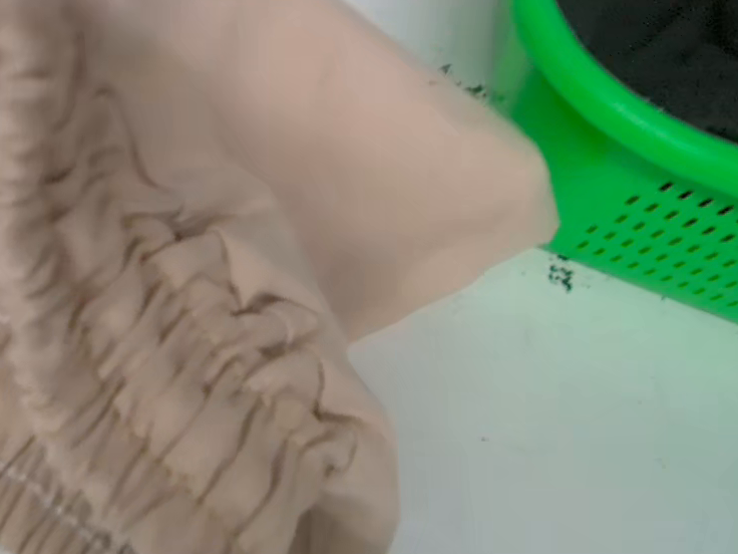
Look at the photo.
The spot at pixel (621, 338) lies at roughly 313 mm from the camera.
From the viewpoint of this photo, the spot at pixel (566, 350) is 299 mm away.
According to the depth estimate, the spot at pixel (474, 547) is 240 mm from the camera.
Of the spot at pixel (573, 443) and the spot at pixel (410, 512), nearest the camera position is the spot at pixel (410, 512).
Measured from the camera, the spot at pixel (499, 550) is 243 mm away.
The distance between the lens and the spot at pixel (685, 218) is 271 mm.
